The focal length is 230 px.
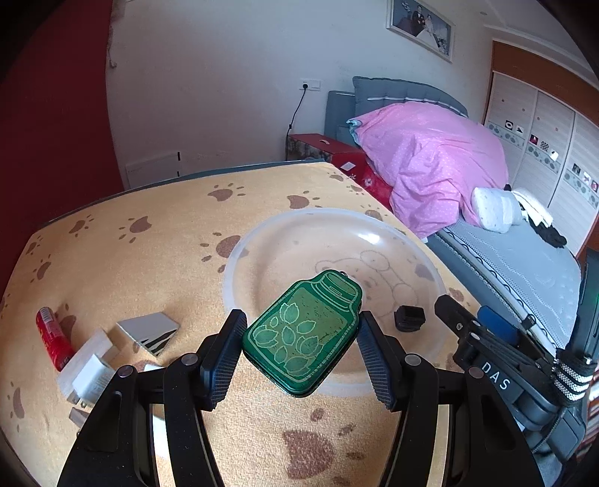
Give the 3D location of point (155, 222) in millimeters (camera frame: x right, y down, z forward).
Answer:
(-216, -47, 294)

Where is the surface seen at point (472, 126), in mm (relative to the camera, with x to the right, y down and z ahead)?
(1340, -990, 1205)

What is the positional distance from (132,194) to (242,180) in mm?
226

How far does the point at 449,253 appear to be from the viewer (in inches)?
37.65

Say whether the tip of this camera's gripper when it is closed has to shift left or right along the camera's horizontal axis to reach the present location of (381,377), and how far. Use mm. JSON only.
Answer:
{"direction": "right", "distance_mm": 31}

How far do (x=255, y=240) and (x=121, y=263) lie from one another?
184 millimetres

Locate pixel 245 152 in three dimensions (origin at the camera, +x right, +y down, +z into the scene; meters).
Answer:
(-0.379, -0.716, 1.476)

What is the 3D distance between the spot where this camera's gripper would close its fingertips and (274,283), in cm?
11.2

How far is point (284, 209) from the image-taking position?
0.342 meters

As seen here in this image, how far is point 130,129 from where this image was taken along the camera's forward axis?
100.5 centimetres

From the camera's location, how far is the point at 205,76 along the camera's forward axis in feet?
3.367

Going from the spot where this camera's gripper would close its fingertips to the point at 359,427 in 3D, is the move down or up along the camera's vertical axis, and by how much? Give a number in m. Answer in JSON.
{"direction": "down", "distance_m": 0.100}

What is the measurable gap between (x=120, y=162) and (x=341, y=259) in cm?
161.6

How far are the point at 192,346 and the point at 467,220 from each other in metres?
1.299

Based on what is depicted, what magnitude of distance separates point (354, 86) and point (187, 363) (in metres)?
1.788

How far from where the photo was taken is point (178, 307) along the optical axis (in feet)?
0.666

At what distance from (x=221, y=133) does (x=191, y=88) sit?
39.4 centimetres

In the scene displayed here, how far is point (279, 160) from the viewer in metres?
1.605

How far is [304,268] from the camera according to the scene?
0.851 ft

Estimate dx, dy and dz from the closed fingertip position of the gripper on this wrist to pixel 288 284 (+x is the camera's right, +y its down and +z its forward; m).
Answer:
(-0.012, -0.003, 0.109)

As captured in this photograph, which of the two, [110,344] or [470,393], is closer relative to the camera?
[470,393]

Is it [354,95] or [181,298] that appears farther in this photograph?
[354,95]

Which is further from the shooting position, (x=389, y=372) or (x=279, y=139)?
(x=279, y=139)

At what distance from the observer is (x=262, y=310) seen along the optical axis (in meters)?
0.213

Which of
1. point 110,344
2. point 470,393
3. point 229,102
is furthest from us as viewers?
point 229,102

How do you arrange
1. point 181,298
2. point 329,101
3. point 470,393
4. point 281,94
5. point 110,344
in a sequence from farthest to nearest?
point 329,101 > point 281,94 > point 181,298 > point 110,344 > point 470,393

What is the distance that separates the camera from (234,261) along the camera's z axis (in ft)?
0.696
